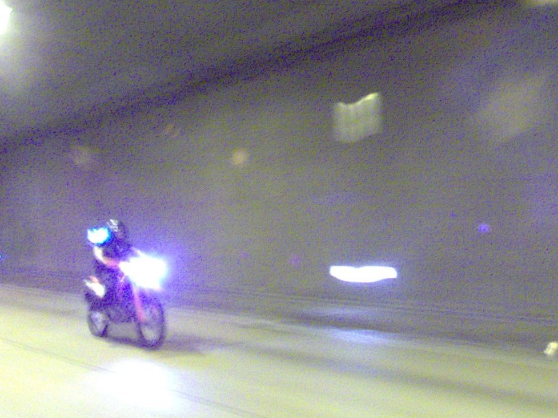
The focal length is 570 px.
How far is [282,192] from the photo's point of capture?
11819 millimetres

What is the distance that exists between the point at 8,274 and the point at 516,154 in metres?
21.1

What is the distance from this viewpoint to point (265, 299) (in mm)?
12246

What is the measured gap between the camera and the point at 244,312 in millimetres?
11258

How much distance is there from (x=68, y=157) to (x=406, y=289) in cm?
1367

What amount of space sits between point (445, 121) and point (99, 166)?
1186cm

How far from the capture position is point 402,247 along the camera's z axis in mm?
9555

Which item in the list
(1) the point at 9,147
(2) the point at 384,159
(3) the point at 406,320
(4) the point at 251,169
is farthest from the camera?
(1) the point at 9,147

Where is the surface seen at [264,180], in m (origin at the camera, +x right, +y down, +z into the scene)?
(-0.29, -0.59, 12.23)

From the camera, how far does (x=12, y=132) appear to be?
20.7m

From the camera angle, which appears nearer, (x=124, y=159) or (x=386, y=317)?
(x=386, y=317)

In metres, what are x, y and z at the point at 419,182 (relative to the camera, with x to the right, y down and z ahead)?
(2.36, -0.43, 9.34)

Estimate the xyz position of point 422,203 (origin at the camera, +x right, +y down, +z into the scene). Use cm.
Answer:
(240, -8, 928)

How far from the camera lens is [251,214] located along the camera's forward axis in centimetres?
1253

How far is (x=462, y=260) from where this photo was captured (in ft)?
28.7

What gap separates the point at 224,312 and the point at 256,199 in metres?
2.48

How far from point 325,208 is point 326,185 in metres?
0.47

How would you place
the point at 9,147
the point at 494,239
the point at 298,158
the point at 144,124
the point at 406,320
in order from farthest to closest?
the point at 9,147 → the point at 144,124 → the point at 298,158 → the point at 406,320 → the point at 494,239

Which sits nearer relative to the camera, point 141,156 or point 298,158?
point 298,158

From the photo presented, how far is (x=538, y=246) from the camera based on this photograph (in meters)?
7.81

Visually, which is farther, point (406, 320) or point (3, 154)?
point (3, 154)

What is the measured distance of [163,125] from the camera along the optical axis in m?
15.1

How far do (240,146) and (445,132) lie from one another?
5216mm
